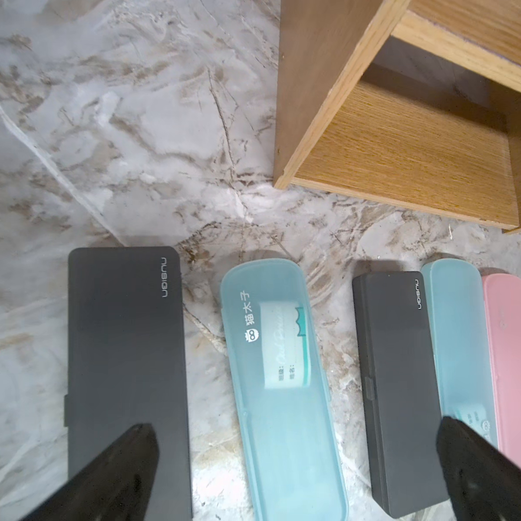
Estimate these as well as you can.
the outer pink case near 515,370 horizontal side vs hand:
right
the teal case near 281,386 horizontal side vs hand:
left
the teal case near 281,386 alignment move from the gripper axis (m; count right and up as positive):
(-0.01, -0.09)
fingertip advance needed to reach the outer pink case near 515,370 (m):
0.19
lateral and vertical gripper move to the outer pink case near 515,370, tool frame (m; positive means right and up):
(0.25, -0.16)
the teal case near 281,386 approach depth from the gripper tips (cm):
11
